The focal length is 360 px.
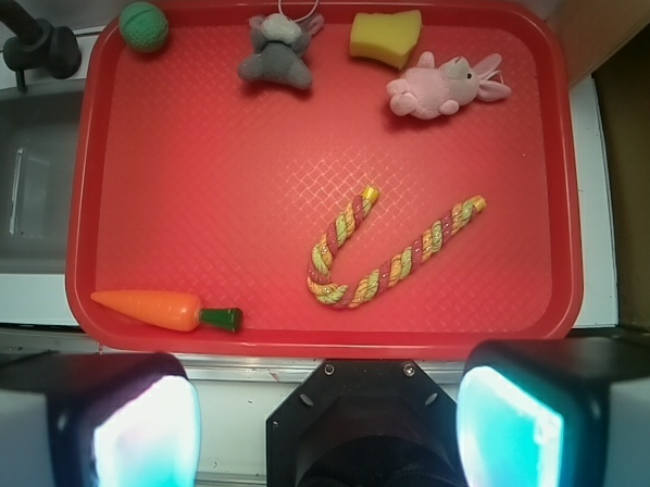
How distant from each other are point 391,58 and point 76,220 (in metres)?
0.292

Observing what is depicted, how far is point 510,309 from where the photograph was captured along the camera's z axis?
287 mm

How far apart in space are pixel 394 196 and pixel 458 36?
0.159 metres

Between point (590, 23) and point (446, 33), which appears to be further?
point (446, 33)

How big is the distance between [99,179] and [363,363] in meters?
0.268

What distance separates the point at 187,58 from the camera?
0.309 m

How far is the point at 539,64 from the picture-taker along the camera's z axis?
0.306m

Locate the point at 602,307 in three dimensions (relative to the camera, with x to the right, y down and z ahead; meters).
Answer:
(0.234, 0.053, 0.290)

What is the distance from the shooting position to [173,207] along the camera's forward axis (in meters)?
0.297

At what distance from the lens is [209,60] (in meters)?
0.309

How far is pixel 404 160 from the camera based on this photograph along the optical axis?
300mm

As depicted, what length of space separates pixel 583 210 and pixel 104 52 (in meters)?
0.442

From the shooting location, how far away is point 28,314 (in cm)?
29.5

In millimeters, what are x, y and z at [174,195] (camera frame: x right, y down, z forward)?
(-127, -41, 298)

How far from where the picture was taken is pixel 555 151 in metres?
0.291

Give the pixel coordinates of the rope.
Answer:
[386, 275]

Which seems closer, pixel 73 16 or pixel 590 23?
pixel 590 23
